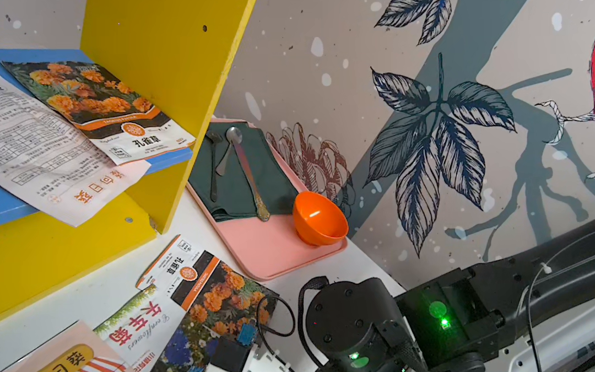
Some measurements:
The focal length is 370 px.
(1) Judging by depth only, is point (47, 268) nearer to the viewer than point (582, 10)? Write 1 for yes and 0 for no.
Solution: 1
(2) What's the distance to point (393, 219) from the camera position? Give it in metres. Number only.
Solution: 0.809
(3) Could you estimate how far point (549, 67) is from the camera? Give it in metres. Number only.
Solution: 0.616
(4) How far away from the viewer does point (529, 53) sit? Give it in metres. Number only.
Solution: 0.625
